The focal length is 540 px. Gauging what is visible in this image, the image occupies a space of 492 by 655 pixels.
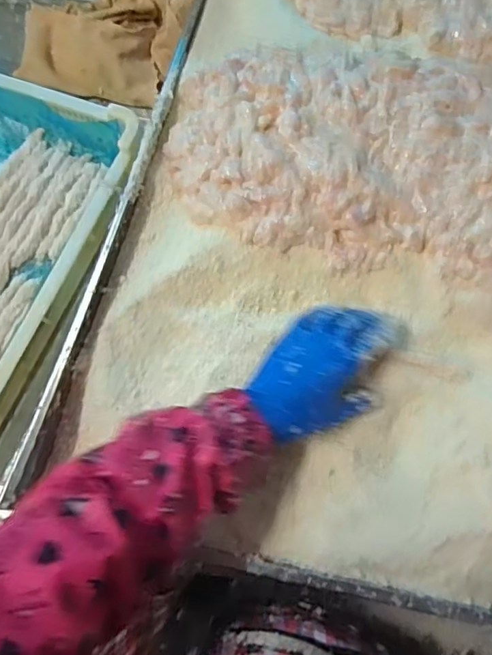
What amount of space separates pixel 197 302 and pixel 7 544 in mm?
267

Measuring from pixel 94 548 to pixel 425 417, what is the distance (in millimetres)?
296

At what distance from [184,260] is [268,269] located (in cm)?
8.5

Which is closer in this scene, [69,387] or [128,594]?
[128,594]

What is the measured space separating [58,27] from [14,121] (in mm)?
131

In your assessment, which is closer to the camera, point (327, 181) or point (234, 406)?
point (234, 406)

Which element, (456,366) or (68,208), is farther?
(68,208)

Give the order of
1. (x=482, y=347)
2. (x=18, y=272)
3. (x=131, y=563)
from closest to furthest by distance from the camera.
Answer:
1. (x=131, y=563)
2. (x=482, y=347)
3. (x=18, y=272)

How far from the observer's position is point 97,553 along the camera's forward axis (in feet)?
1.15

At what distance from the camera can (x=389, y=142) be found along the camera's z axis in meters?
0.52

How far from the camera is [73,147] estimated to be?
66.0 cm

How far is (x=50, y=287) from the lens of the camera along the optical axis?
0.59 meters

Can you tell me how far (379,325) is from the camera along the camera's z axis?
0.50 m

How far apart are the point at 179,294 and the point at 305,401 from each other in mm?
171

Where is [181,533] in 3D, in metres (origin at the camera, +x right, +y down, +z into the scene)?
(-0.039, 0.131, 0.401)

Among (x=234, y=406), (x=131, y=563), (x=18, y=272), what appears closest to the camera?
(x=131, y=563)

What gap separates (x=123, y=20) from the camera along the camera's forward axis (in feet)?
2.06

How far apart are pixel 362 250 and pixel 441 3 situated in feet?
1.08

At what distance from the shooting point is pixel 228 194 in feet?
1.75

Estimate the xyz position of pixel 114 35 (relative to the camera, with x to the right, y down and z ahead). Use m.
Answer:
(-0.156, -0.350, 0.616)

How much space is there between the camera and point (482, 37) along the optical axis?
1.803 feet

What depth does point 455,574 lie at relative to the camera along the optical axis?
1.464 ft

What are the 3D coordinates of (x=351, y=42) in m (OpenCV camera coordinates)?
(0.126, -0.341, 0.588)
